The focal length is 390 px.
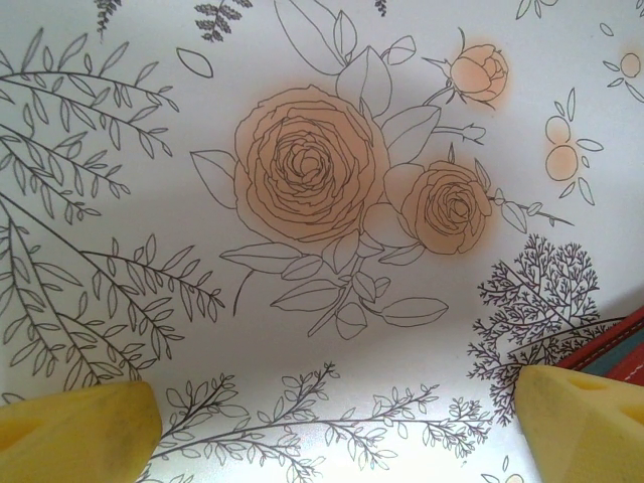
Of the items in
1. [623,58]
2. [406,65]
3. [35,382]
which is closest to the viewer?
[35,382]

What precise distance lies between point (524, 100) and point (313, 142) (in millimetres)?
67

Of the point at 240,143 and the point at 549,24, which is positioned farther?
the point at 549,24

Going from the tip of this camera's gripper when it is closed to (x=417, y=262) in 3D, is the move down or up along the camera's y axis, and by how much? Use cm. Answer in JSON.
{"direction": "up", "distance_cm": 2.9}

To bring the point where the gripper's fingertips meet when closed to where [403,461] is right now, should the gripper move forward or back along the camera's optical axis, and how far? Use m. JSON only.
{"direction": "forward", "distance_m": 0.017}

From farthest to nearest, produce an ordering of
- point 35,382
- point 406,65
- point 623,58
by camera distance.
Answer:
point 623,58 > point 406,65 > point 35,382

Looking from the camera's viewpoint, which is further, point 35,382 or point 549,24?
point 549,24

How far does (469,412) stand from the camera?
0.116 metres

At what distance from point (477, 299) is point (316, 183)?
0.059 metres

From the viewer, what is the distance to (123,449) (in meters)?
0.084

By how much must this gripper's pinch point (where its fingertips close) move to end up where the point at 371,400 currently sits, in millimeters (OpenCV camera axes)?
(11, 9, 14)

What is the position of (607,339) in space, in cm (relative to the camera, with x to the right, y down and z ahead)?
(9.1, 3.1, 12.5)

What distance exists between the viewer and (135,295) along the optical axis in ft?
0.294

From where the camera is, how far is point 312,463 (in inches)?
4.07

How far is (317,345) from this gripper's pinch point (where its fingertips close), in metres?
0.012

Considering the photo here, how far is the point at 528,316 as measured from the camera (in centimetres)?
12.1

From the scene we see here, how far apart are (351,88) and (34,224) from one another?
0.263 ft

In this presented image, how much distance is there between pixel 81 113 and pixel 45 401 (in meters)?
0.060

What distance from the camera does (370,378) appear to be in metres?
0.107

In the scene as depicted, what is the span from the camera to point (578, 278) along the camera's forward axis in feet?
0.412

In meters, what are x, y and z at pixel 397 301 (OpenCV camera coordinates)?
(0.020, 0.016, 0.108)

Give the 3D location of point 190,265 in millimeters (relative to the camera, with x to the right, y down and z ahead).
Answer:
(-32, 5, 93)

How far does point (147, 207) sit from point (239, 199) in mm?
21

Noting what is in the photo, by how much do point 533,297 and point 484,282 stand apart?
0.063 ft

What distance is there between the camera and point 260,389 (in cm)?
9.9

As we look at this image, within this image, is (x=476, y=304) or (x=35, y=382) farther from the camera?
(x=476, y=304)

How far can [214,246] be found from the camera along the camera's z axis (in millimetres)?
94
